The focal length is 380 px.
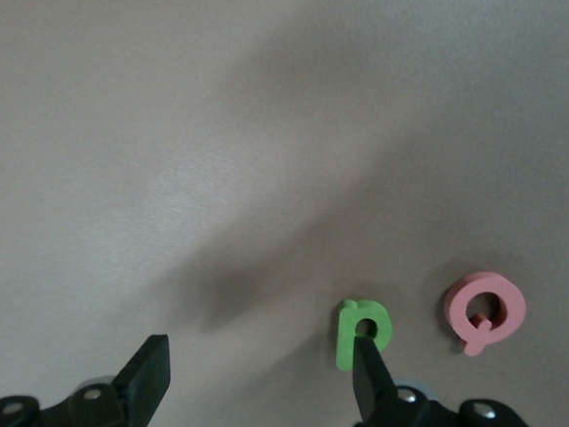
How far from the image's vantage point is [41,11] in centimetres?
15.7

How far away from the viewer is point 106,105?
16.4cm

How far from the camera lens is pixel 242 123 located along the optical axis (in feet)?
0.537

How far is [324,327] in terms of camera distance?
7.11 inches

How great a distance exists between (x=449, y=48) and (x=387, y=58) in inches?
0.99

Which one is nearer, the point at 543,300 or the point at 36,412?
the point at 36,412

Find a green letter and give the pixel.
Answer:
[362,331]

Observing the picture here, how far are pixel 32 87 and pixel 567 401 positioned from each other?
0.944ft

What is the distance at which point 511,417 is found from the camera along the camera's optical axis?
97 millimetres

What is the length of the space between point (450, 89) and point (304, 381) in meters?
0.150

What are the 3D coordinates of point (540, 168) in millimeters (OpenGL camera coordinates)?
(110, 19, -163)

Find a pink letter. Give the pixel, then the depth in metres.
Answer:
(483, 310), 0.175 metres

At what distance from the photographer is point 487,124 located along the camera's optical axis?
160 millimetres

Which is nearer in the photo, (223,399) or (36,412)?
(36,412)

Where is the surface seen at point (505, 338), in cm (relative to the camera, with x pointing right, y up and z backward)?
(10.5, -5.9, -17.9)

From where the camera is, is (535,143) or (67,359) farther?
(67,359)

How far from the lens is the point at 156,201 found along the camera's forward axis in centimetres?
17.1

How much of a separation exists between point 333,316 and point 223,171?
85mm

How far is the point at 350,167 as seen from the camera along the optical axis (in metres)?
0.166
